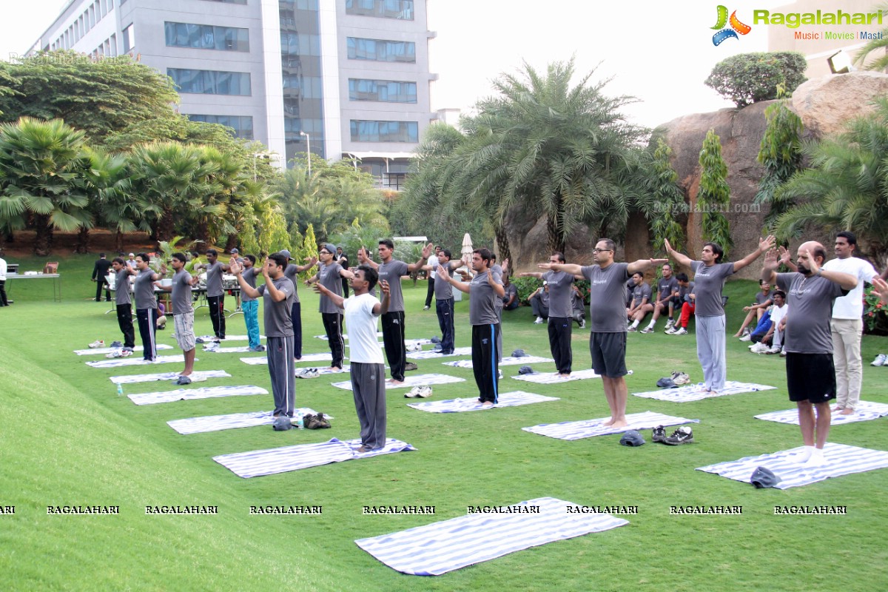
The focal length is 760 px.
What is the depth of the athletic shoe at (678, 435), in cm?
770.3
